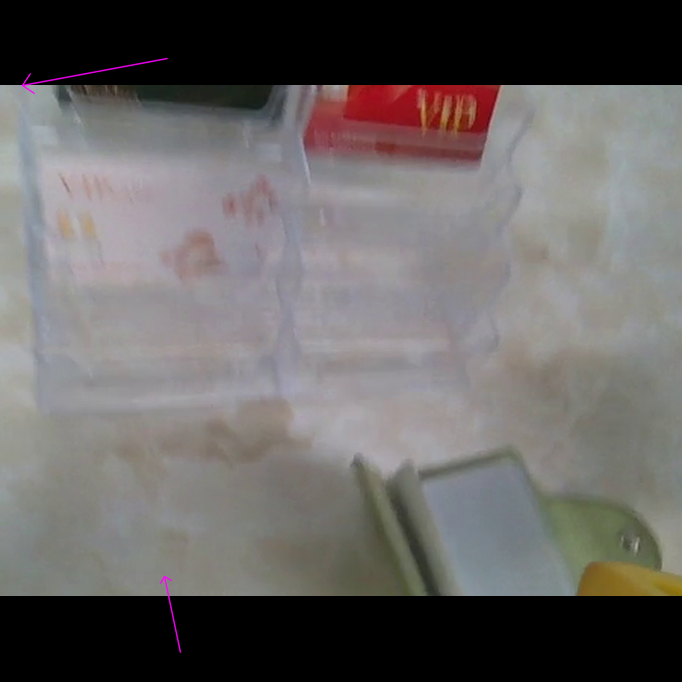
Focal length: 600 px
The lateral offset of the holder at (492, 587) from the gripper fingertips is 83 millimeters to the right.
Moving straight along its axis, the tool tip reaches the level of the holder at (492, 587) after 104 millimeters.
